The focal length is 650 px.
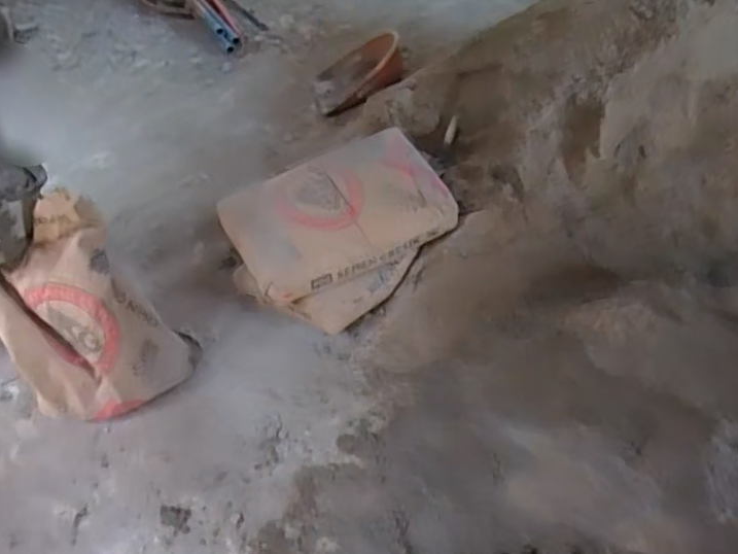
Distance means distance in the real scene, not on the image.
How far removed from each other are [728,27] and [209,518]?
1911 millimetres

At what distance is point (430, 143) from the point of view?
211.1 cm

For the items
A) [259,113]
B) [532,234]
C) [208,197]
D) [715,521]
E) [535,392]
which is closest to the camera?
[715,521]

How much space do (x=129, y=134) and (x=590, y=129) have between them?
65.53 inches

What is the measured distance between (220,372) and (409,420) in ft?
1.644

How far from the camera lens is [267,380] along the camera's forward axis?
1661mm

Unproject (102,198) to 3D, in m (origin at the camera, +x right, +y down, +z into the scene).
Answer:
(-0.903, -0.267, 2.147)

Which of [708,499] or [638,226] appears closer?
[708,499]

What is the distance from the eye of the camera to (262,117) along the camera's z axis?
2.494 metres

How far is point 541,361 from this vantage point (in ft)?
5.396

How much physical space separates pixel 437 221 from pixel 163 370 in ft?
2.655

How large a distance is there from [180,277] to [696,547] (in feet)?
4.991

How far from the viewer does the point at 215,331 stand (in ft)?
5.812

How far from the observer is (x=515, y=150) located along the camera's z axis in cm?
186.2

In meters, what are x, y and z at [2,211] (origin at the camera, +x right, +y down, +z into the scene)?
(-0.735, -0.131, 1.264)

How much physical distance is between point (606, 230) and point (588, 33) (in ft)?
1.894

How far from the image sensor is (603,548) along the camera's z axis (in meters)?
1.358

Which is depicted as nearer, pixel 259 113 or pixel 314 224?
pixel 314 224

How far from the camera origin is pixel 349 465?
150.7cm

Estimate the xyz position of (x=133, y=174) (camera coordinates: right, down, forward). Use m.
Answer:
(-0.830, -0.360, 2.237)

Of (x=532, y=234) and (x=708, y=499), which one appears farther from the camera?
(x=532, y=234)

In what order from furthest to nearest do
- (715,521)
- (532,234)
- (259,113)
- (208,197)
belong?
(259,113) → (208,197) → (532,234) → (715,521)

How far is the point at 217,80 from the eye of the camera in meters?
2.694
